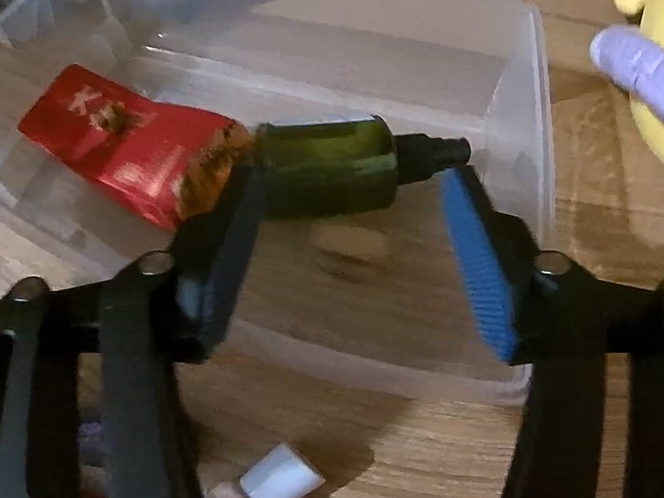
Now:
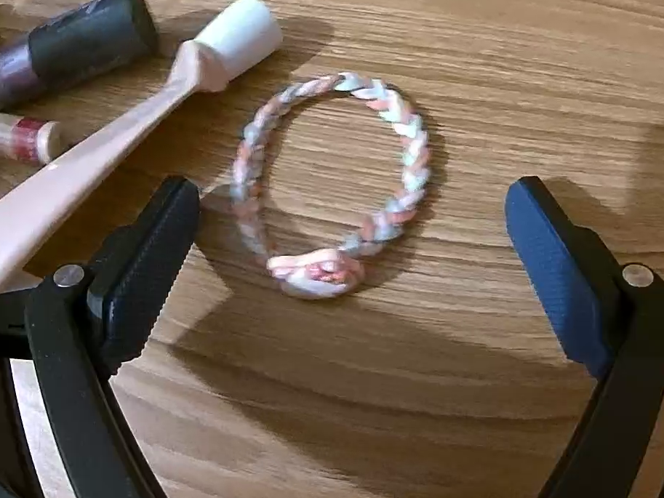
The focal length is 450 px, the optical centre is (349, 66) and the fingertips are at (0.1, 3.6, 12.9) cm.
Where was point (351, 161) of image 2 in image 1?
out of view
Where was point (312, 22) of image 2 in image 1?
[355, 446]
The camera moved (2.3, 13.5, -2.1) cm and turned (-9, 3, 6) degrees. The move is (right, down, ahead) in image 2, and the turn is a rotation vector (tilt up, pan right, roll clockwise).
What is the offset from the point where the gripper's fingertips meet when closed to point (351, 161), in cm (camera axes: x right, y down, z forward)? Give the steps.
Match in image 1: out of view, so can't triangulate
Estimated depth ≈ 13.0 cm
Right of the camera = (x - centre x) * depth / focal length = (351 - 349) * 13.0 / 450 = 0.1 cm
Down from the camera = (y - centre y) * depth / focal length = (161 - 66) * 13.0 / 450 = 2.7 cm
From the fingertips = (right, down, depth) - fingertips = (0.1, 2.7, 13.0) - (0.1, 3.6, 12.9) = (0.0, -0.9, 0.1) cm
Between the fingers? yes
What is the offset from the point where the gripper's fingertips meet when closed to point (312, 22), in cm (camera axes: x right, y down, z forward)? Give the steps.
Match in image 1: (355, 446)
Lens distortion: too large to triangulate
Estimated depth ≈ 16.4 cm
Right of the camera = (x - centre x) * depth / focal length = (312 - 349) * 16.4 / 450 = -1.3 cm
Down from the camera = (y - centre y) * depth / focal length = (22 - 66) * 16.4 / 450 = -1.6 cm
From the fingertips = (right, down, depth) - fingertips = (-1.3, -1.6, 16.4) - (0.1, 3.6, 12.9) = (-1.4, -5.2, 3.5) cm
Between the fingers? no
